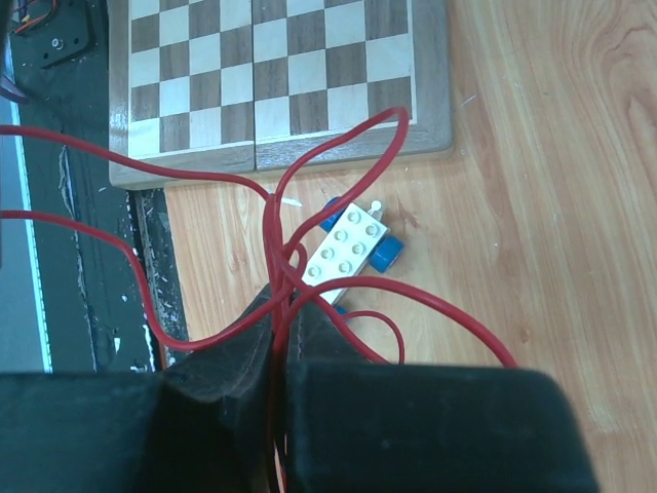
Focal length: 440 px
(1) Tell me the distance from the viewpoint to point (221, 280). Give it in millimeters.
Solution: 368 mm.
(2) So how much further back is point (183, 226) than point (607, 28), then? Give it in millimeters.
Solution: 84 mm.
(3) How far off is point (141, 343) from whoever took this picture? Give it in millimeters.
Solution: 386 mm.
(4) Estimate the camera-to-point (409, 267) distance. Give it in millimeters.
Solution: 326 mm.
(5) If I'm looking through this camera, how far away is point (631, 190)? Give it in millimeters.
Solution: 289 mm.
